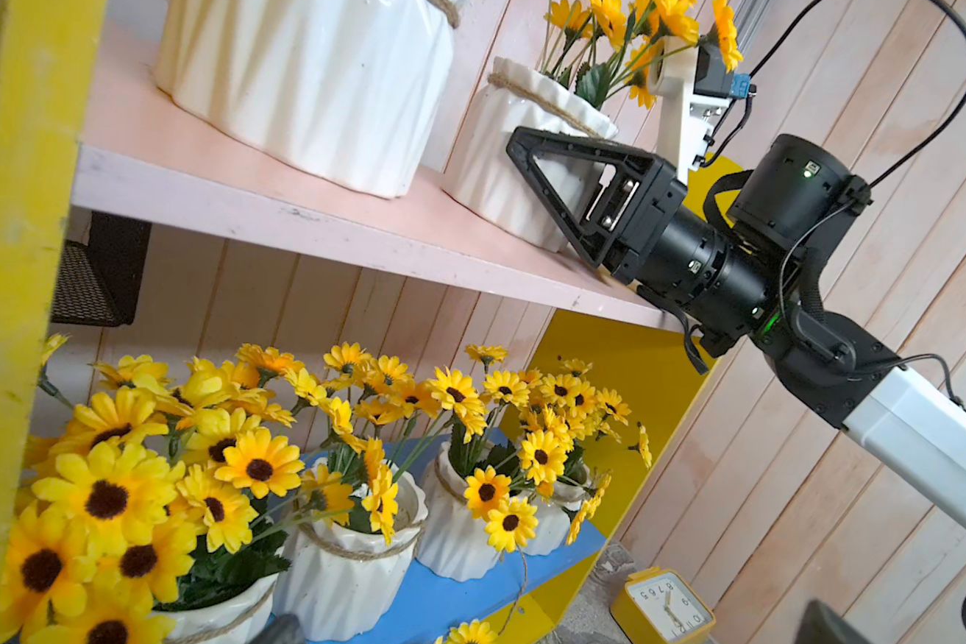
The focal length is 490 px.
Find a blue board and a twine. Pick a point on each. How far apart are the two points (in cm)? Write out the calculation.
Blue board: at (433, 604), depth ≈ 37.9 cm
Twine: at (497, 80), depth ≈ 24.8 cm
Offset across the image ≈ 31.6 cm
Depth offset = 37.9 − 24.8 = 13.1 cm
Distance = √(offset across the image² + depth offset²) = √(31.6² + 13.1²) = 34.2 cm
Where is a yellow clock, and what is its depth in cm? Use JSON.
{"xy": [663, 617], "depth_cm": 67.7}
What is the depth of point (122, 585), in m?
0.160
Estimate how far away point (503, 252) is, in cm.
22.2
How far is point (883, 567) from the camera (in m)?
0.702
